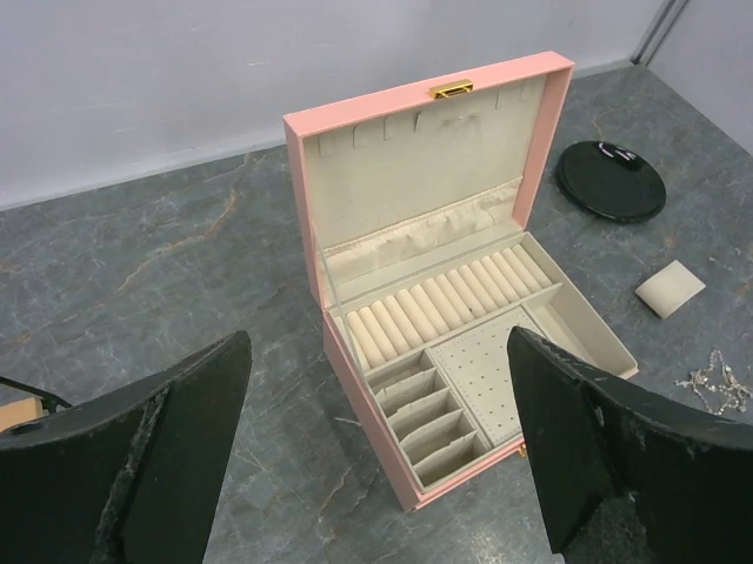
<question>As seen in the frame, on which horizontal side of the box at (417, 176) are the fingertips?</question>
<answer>Left.</answer>
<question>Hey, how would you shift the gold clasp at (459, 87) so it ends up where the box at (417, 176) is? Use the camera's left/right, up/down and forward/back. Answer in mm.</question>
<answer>24 mm to the left, 47 mm down and 64 mm forward.</answer>
